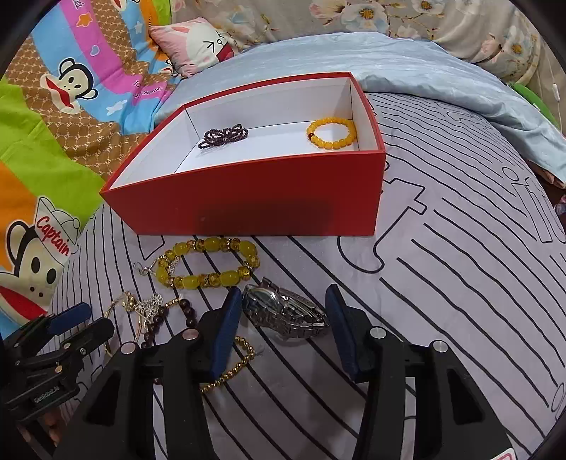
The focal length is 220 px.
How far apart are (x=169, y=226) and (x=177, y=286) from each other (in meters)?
0.05

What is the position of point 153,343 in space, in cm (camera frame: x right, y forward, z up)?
(-9.7, 12.8, -7.8)

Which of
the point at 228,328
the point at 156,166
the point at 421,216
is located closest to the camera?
the point at 228,328

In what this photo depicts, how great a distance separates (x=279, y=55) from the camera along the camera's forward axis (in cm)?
52.4

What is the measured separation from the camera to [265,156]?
221 millimetres

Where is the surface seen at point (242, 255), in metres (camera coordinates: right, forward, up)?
(-0.031, 0.157, -0.012)

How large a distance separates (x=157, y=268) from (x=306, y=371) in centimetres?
13.9

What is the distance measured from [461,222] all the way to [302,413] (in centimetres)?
16.9

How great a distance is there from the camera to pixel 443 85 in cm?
24.2

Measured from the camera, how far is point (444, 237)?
0.13m

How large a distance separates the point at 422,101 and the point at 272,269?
1.186ft

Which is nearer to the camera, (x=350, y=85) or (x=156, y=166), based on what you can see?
(x=350, y=85)

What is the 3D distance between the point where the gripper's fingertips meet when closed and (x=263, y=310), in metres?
0.02

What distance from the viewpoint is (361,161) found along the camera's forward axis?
0.309 feet

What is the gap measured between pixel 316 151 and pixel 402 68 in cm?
33.7

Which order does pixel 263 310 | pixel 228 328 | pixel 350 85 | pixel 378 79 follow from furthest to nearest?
pixel 378 79 → pixel 350 85 → pixel 263 310 → pixel 228 328

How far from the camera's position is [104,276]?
17.6 cm

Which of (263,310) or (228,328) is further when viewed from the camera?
(263,310)

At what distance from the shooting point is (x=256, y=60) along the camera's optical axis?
0.53m

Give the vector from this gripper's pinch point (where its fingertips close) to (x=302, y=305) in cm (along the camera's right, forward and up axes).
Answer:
(0.9, -1.0, -0.1)

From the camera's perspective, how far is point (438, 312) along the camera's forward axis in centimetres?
10.1

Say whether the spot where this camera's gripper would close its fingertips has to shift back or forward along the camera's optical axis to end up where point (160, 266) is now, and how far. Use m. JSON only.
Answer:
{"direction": "forward", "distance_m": 0.032}

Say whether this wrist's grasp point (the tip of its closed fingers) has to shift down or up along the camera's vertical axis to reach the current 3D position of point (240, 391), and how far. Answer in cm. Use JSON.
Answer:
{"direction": "down", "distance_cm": 5.1}

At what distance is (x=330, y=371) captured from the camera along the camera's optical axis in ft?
0.33

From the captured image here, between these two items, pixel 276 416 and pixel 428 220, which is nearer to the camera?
pixel 276 416

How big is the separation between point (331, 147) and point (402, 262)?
5.36 inches

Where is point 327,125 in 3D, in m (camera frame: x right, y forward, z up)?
(0.053, 0.237, 0.136)
